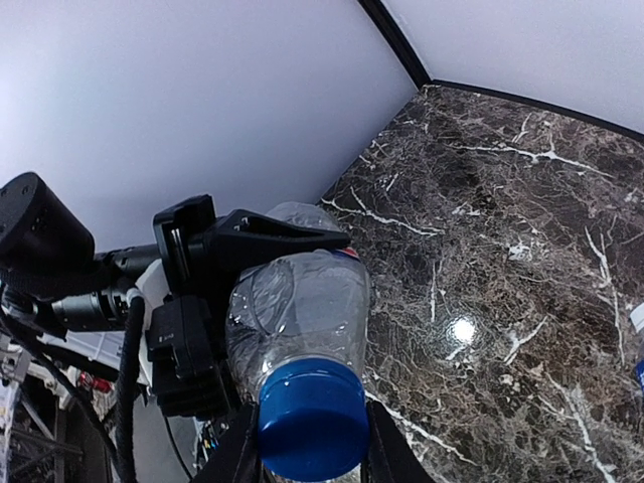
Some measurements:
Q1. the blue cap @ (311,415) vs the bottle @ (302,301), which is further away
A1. The bottle, it's more distant.

